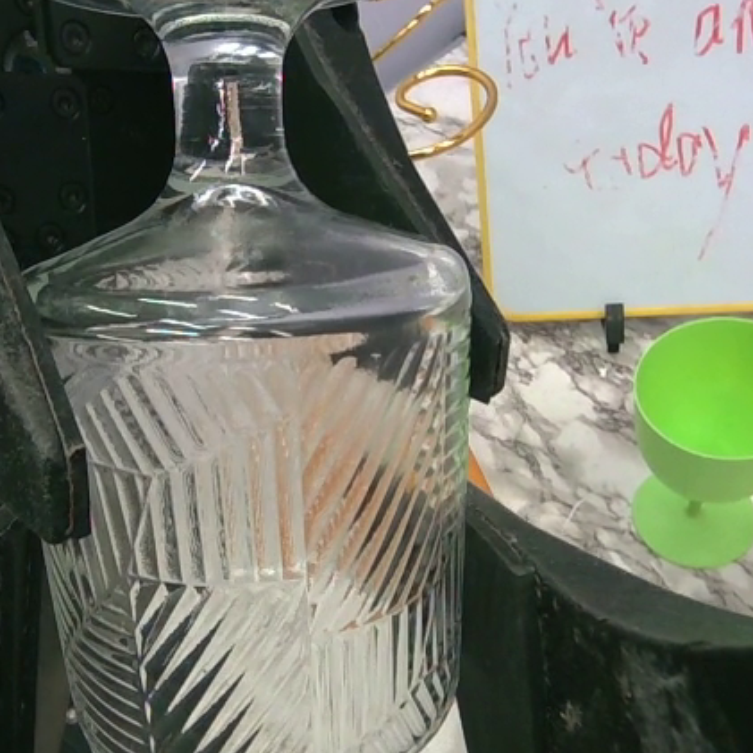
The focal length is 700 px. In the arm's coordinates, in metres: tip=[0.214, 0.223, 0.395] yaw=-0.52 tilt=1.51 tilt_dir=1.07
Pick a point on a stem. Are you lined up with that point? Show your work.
Stem: pixel (224, 56)
Going straight down, the gripper lands at: (260, 483)
Offset right in the picture ≈ 0.027 m (as if seen from straight overhead; perspective puts the point's pixel left of the landing spot)
Offset up in the picture ≈ 0.015 m
Picture right, in the arm's axes = (cos(yaw), sin(yaw)) = (cos(-0.52), sin(-0.52)) = (0.868, -0.497)
Picture up, in the arm's axes = (-sin(yaw), cos(yaw)) = (0.497, 0.868)
Move = offset right × picture right + offset up × picture up = 0.027 × (0.868, -0.497) + 0.015 × (0.497, 0.868) = (0.031, 0.000) m
Target = tip + move = (0.214, 0.223) + (0.031, 0.000) = (0.245, 0.223) m
Distance to move = √(0.031² + 0.000²) = 0.031 m
Lined up (within 0.02 m)? 0.031 ≥ 0.02, so no
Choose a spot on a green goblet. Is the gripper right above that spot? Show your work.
Green goblet: pixel (730, 390)
Going straight down, the gripper lands at: (260, 483)
Offset right in the picture ≈ 0.174 m
Offset up in the picture ≈ 0.151 m
Picture right, in the arm's axes = (cos(yaw), sin(yaw)) = (cos(-0.52), sin(-0.52)) = (0.868, -0.497)
Picture up, in the arm's axes = (-sin(yaw), cos(yaw)) = (0.497, 0.868)
Move = offset right × picture right + offset up × picture up = 0.174 × (0.868, -0.497) + 0.151 × (0.497, 0.868) = (0.226, 0.045) m
Target = tip + move = (0.214, 0.223) + (0.226, 0.045) = (0.440, 0.268) m
Distance to move = √(0.226² + 0.045²) = 0.230 m
Lined up (within 0.02 m)? 0.230 ≥ 0.02, so no
